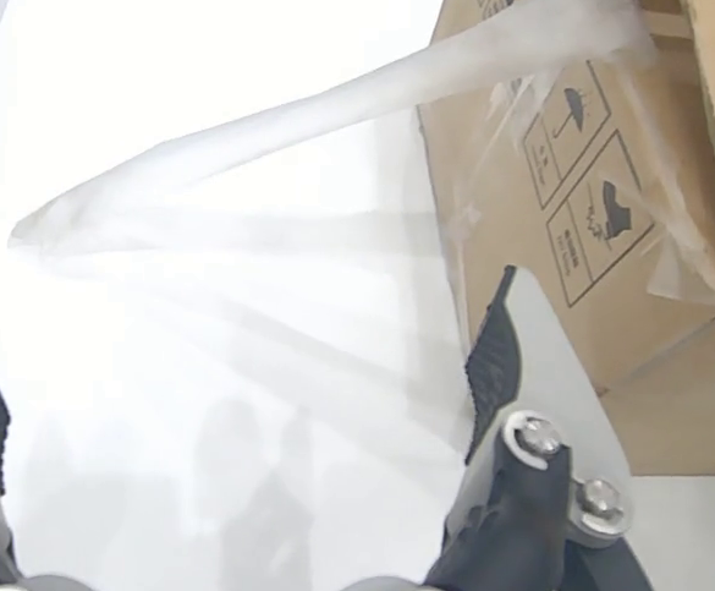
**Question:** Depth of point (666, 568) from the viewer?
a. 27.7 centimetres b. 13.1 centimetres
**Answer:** a

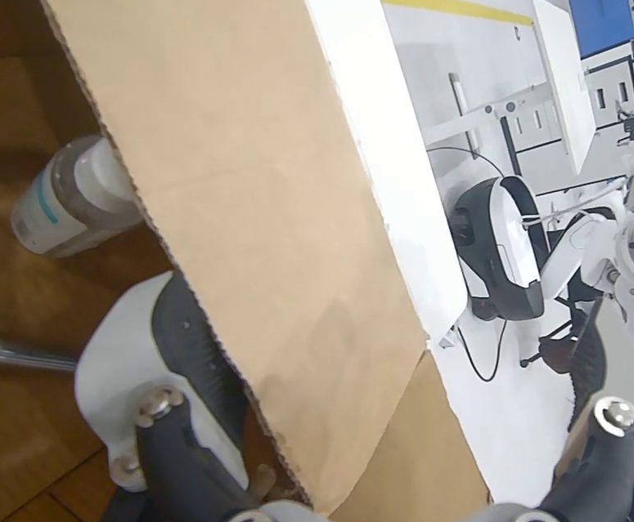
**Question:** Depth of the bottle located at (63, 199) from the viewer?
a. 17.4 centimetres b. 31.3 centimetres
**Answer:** a

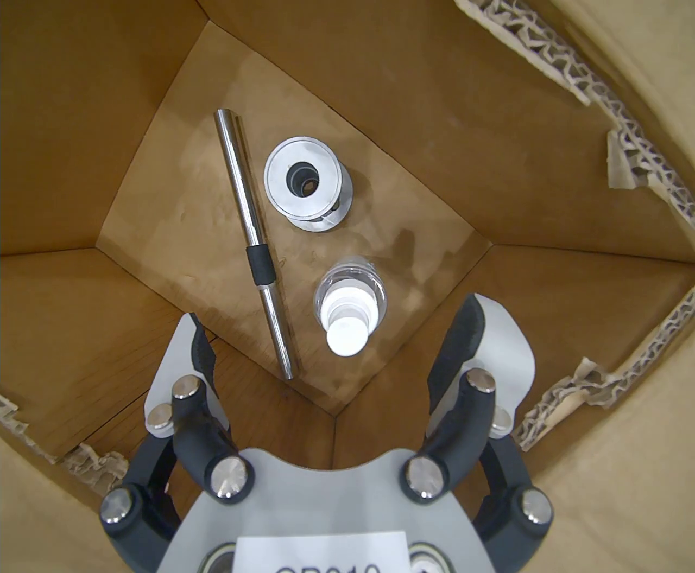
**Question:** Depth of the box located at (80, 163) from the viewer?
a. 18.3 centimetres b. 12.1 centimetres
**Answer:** a

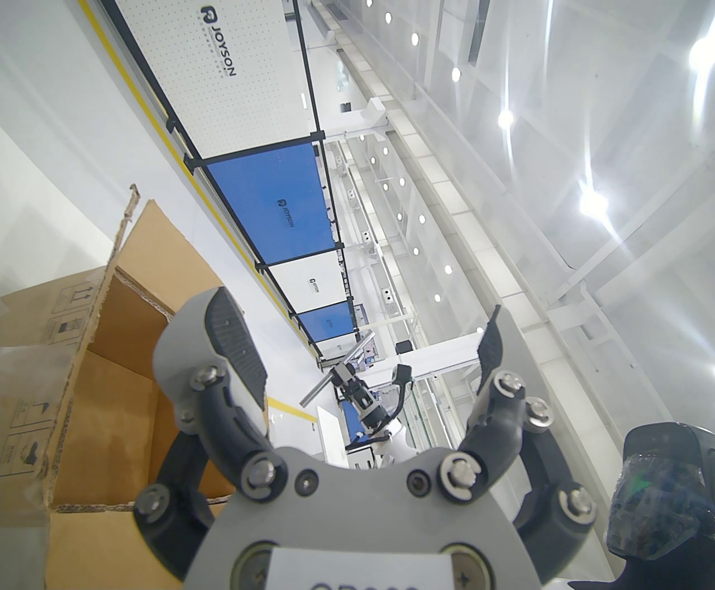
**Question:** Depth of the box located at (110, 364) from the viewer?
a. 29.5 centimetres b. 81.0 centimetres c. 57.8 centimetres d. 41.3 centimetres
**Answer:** d

